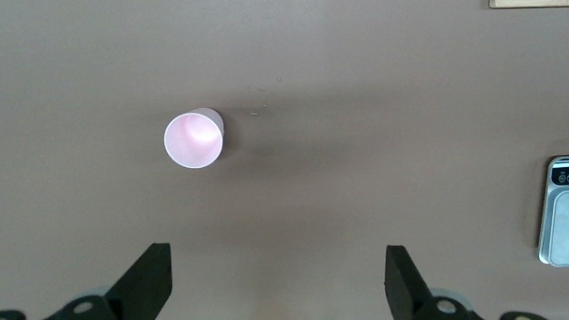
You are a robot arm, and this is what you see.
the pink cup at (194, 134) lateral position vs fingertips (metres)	0.156 left
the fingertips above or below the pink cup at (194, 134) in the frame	below
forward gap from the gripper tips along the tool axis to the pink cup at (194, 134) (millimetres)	392
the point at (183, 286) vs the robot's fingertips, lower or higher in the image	lower
